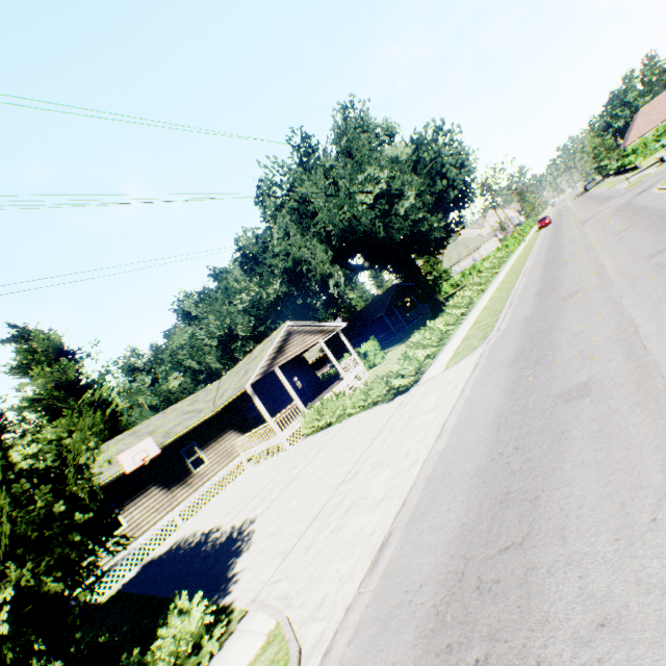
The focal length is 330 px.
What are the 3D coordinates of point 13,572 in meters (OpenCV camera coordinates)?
(-4.70, 3.52, 4.89)

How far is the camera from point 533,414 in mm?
7078

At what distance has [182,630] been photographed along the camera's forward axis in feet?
21.1

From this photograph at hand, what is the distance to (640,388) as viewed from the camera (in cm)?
577

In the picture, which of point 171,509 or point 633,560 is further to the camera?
point 171,509

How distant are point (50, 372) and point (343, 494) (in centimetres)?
2993

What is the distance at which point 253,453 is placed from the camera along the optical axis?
21344 millimetres

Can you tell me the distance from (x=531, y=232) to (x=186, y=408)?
67.4 meters

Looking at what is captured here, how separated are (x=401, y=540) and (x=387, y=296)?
1545 inches

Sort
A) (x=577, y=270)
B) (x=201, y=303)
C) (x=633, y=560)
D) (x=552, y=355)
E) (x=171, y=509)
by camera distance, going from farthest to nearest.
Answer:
(x=201, y=303) > (x=171, y=509) > (x=577, y=270) > (x=552, y=355) > (x=633, y=560)

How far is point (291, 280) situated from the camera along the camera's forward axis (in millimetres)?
40250

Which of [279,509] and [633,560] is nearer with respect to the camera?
[633,560]

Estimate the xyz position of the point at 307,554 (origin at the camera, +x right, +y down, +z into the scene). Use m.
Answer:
(-0.58, 5.02, 7.56)

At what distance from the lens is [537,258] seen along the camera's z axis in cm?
2789

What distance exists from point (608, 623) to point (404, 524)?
3.60 m

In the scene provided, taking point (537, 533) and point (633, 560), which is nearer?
point (633, 560)

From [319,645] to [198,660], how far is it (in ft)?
9.24

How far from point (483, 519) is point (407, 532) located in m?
1.51

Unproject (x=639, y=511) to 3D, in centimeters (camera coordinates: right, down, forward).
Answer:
(357, 208, 388)

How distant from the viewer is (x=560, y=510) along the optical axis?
4.54 meters

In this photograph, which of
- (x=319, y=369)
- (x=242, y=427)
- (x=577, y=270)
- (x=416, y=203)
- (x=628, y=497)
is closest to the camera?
(x=628, y=497)

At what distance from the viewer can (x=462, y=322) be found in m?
21.9

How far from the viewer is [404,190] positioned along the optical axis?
26.0m
